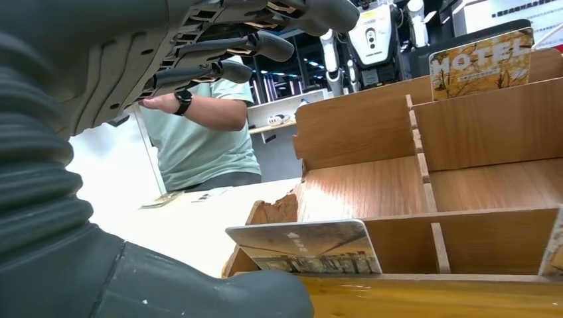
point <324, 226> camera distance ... 4 inches.
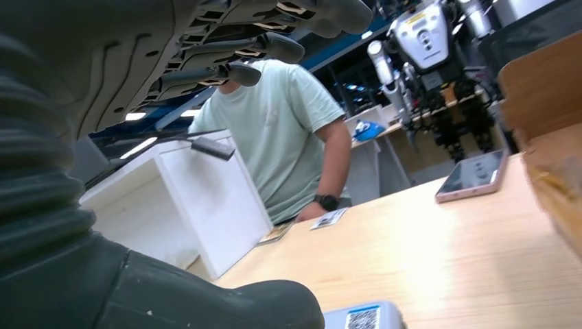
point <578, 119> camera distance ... 8 inches.
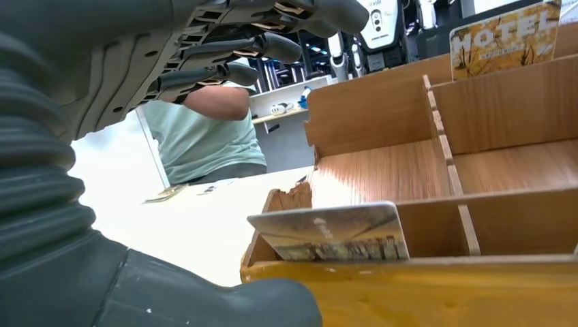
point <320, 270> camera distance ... 5 inches.
